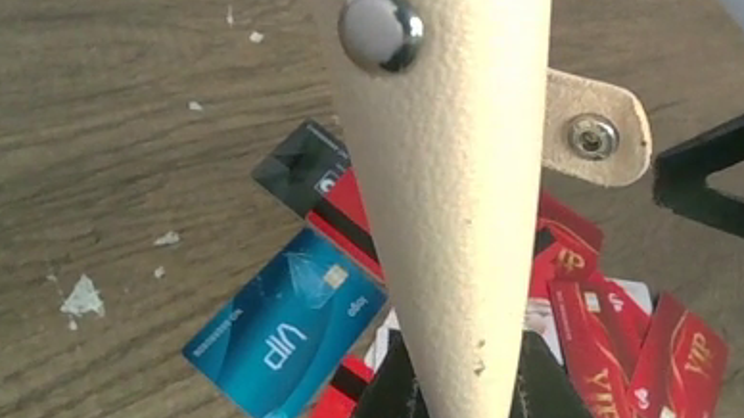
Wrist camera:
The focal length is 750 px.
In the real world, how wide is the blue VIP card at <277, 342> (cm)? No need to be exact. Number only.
5
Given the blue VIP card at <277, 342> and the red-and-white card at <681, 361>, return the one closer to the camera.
blue VIP card
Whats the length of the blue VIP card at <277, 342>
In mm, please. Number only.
83
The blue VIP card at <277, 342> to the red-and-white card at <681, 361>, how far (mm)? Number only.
234
